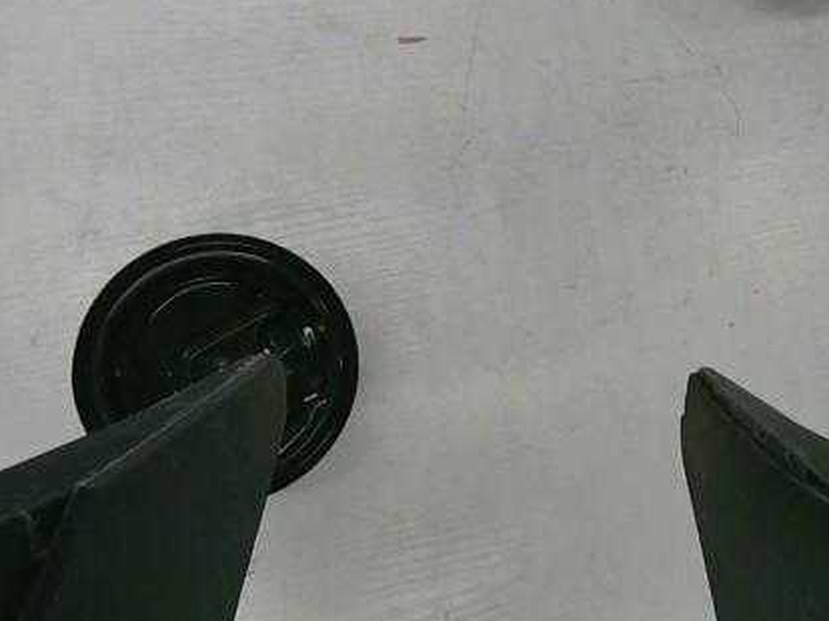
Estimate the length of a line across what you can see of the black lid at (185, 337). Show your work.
Actual span ~ 9.1 cm
Edge pixels: (90, 307), (353, 392)
Span in pixels = sqrt((353 - 90)**2 + (392 - 307)**2) = 276 px
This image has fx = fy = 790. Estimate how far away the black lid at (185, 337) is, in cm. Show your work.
Depth = focal length * actual span / span in pixels = 790 * 9.1 / 276 = 26.0 cm
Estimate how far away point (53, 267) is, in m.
0.30
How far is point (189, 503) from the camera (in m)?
0.11
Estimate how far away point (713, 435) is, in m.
0.12
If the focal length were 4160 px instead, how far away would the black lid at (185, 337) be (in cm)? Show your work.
Depth = focal length * actual span / span in pixels = 4160 * 9.1 / 276 = 137.2 cm
